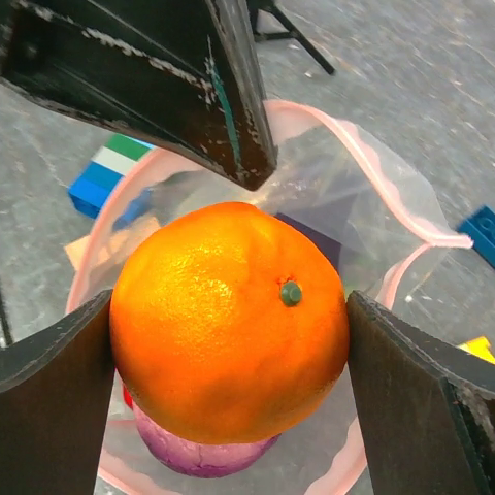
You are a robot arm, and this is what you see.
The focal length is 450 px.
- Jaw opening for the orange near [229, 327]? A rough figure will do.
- 7 centimetres
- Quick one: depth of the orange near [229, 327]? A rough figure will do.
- 11 centimetres
